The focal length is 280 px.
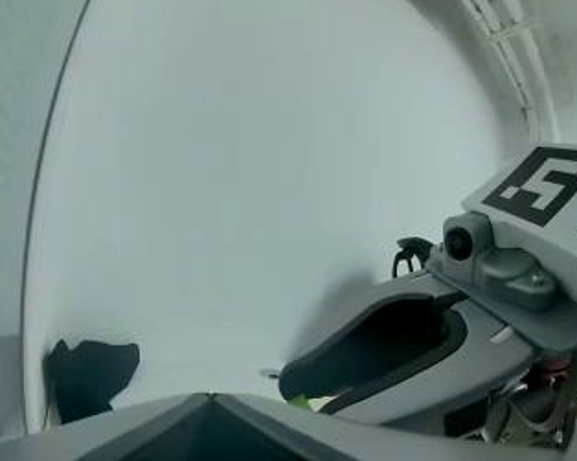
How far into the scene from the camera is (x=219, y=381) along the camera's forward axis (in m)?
0.589

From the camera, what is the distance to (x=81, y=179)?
483 mm

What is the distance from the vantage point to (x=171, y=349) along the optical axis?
1.943ft

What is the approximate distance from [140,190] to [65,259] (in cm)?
23.1

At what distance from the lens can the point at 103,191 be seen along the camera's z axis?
512mm

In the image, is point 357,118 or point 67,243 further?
point 357,118

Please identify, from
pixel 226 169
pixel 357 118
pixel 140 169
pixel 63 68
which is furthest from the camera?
pixel 357 118

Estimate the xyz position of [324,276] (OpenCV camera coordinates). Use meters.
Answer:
(0.117, 0.146, 0.898)

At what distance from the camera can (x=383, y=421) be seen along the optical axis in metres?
0.094

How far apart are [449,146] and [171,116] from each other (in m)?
1.546

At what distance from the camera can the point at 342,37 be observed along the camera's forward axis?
102.8 centimetres

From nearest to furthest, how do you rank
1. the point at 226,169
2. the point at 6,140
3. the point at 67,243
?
the point at 6,140 < the point at 67,243 < the point at 226,169

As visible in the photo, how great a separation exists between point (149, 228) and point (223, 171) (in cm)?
24.1

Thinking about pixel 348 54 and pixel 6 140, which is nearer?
pixel 6 140

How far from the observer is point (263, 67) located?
0.786 m

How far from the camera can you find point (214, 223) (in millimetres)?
674

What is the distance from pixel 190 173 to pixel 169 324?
1.229ft

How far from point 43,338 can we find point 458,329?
45.8 cm

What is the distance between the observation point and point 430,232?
53.12 inches

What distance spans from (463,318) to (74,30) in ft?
1.554

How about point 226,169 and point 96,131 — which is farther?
point 226,169

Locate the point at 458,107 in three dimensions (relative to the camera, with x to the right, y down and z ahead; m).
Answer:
(1.145, -0.805, 1.722)

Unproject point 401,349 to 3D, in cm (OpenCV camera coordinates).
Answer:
(7.2, 7.1, 16.2)
